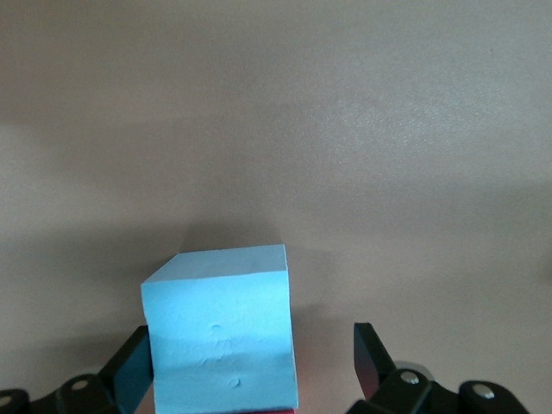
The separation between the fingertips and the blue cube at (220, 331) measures 3.5 centimeters.
